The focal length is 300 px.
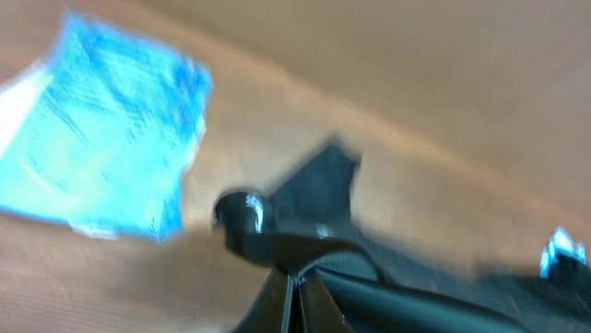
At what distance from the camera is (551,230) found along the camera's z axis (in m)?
0.812

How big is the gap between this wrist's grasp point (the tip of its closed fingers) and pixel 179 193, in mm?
430

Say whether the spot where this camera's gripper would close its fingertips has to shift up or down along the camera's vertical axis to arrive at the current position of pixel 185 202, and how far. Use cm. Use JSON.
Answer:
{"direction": "down", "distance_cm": 2.8}

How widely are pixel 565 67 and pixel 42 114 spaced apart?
32.08 inches

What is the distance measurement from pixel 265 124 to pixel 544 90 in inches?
21.07

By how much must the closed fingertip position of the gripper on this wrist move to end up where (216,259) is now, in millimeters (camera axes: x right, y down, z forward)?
(-136, 124, 416)

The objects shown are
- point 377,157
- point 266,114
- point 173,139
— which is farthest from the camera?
point 377,157

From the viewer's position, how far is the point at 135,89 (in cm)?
45.1

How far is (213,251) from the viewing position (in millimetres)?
514

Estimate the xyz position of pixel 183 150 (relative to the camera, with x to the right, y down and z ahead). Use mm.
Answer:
(-182, -27, 481)

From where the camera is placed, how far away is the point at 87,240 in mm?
459

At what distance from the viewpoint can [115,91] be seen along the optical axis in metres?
0.441

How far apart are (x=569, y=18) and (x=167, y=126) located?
0.620m

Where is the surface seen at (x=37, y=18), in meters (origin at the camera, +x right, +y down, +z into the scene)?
(-0.483, -0.277, 0.554)

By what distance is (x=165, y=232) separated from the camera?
0.454 metres

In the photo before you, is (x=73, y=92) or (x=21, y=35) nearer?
(x=73, y=92)

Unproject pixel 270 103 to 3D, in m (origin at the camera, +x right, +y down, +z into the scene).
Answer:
(-0.058, -0.140, 0.659)

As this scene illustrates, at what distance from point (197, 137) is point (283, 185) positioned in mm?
190

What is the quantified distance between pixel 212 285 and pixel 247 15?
511mm

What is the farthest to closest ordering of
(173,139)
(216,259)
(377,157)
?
(377,157) → (216,259) → (173,139)

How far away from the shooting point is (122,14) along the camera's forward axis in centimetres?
61.7

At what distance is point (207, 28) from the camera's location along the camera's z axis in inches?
25.94

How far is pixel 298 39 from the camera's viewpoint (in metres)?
0.614

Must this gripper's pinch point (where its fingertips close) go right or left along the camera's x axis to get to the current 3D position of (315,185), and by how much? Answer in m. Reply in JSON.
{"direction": "right", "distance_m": 0.039}

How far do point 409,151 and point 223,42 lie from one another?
0.512 meters

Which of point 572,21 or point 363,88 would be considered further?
point 363,88
